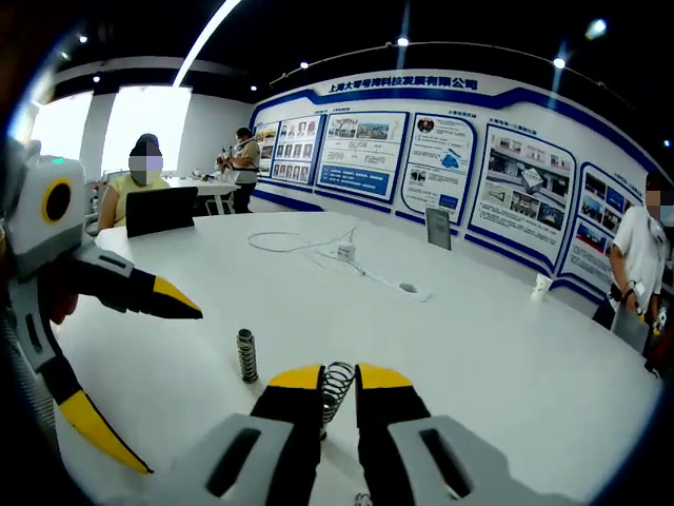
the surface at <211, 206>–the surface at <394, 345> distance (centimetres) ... 227.9
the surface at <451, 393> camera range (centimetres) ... 19.2
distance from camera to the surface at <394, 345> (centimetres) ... 26.7
